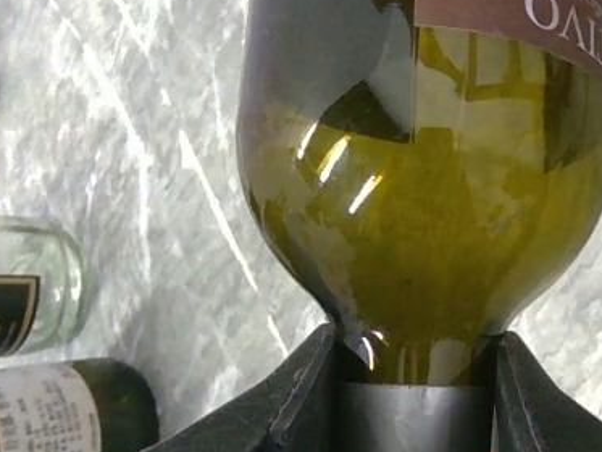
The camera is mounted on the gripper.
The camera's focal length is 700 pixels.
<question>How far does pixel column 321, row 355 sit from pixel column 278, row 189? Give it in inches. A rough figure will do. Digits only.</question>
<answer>1</answer>
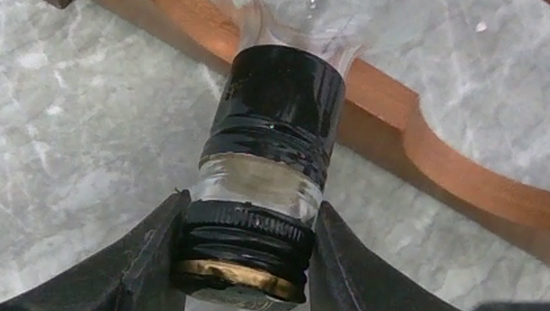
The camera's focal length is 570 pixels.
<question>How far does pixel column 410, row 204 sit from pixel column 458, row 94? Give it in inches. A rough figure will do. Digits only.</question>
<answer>2</answer>
